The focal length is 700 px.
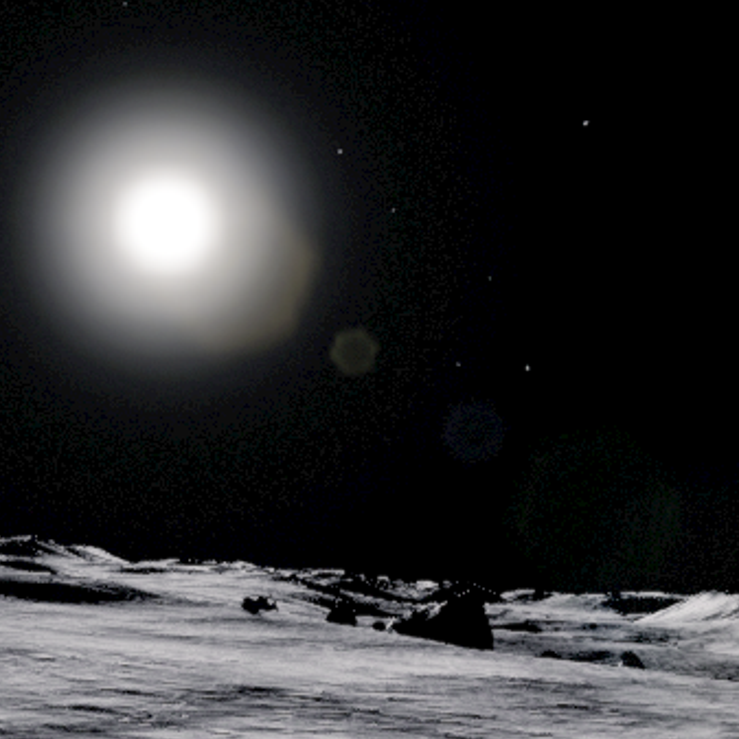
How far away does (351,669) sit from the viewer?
1455 inches

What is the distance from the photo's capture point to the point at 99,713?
20.5 meters

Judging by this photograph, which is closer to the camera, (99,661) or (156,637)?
(99,661)

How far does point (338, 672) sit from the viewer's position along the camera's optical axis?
3548cm

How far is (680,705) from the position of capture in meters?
34.7

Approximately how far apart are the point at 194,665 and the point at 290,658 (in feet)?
26.2

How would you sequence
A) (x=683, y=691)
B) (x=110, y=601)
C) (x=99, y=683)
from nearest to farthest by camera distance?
1. (x=99, y=683)
2. (x=683, y=691)
3. (x=110, y=601)

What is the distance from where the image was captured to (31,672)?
26.9 meters

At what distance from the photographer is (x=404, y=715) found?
80.5ft

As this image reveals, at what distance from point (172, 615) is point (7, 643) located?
104 feet

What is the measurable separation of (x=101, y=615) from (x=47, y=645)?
25.9 meters

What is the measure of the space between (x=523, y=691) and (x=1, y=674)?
23.3 m

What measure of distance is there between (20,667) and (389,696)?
47.8ft

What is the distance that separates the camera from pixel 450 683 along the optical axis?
3518 cm

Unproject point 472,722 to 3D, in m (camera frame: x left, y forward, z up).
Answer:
(-3.74, 24.41, -12.79)

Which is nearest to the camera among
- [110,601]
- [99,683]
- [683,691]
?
[99,683]

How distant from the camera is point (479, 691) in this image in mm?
32793

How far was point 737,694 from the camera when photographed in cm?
4141

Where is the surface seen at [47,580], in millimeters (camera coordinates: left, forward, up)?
(33150, 74059, -22529)

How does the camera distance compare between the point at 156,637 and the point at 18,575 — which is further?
the point at 18,575

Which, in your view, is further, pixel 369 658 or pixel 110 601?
pixel 110 601

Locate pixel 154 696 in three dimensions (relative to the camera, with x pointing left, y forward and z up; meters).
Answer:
(7.28, 24.13, -11.42)

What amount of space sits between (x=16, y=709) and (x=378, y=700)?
519 inches
